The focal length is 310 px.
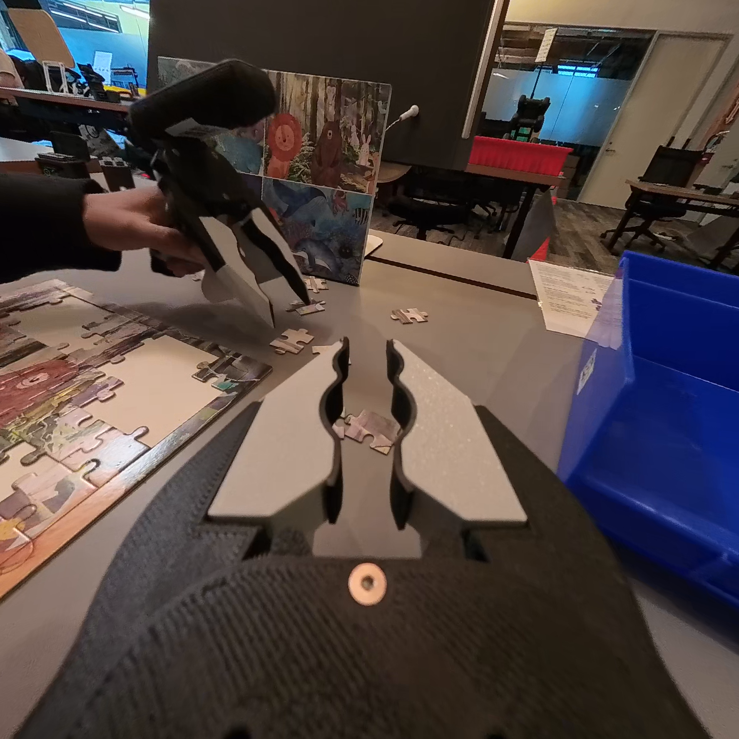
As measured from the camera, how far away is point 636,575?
17.3cm

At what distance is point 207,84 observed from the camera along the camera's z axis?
0.686 feet

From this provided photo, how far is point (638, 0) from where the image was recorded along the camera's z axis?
3962mm

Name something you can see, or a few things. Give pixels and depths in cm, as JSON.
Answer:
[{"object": "picture board", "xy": [320, 176], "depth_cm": 39.3}, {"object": "blue bin", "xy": [659, 440], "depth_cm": 25.3}, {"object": "paper sheet", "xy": [567, 296], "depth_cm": 47.9}]

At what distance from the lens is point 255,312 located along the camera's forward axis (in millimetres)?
273

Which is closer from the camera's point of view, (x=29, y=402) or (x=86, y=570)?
(x=86, y=570)

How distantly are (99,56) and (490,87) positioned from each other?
17.243 feet

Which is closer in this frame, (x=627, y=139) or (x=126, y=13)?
(x=126, y=13)

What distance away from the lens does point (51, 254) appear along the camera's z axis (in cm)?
27.1

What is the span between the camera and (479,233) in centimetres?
348.5

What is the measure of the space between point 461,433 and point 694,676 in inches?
7.20

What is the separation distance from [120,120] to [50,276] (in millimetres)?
2737

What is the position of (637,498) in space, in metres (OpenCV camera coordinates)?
(0.131, 0.063, 0.152)

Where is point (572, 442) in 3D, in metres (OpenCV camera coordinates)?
(0.128, 0.046, 0.195)

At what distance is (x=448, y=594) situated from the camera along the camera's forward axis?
0.160 ft

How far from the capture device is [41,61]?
6.347 ft

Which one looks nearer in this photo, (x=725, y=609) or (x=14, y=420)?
(x=725, y=609)

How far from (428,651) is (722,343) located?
43.9 cm
